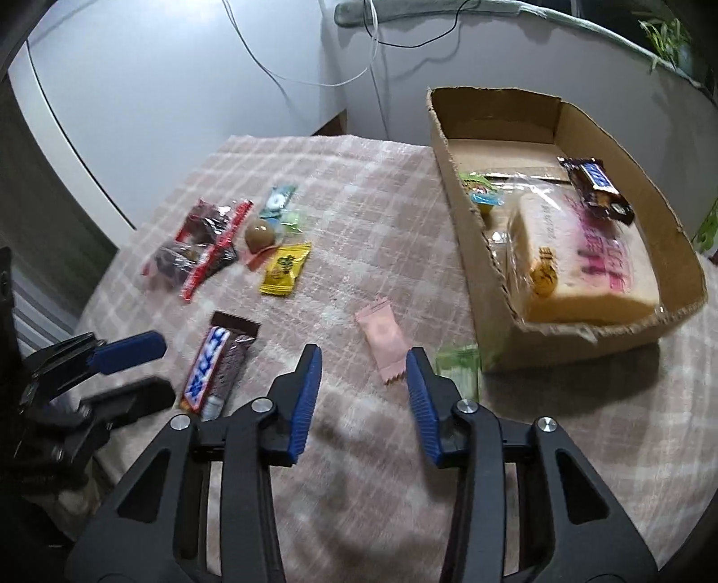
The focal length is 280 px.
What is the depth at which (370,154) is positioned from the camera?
27.1 centimetres

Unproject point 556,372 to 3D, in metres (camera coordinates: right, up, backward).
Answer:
(0.113, -0.052, -0.125)

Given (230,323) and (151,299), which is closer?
(230,323)

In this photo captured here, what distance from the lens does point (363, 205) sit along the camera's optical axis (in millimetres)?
226

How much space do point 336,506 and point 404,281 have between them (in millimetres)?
142

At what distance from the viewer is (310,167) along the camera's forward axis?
0.276 metres

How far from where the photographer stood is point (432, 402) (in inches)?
3.14

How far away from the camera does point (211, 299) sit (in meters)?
0.200

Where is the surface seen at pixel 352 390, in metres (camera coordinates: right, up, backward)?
(-0.004, -0.060, -0.145)

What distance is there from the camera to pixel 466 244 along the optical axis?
6.00 inches

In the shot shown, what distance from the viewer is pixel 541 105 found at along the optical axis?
207 mm

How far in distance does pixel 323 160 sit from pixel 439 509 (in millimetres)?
316

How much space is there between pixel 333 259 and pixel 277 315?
0.057 metres

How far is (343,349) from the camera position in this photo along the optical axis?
16.1 cm

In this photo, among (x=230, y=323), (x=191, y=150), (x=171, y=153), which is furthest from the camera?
(x=191, y=150)

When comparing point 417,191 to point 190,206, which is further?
point 190,206

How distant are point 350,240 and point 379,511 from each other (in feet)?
0.593

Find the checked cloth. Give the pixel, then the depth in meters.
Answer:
(359, 189), 0.241 meters
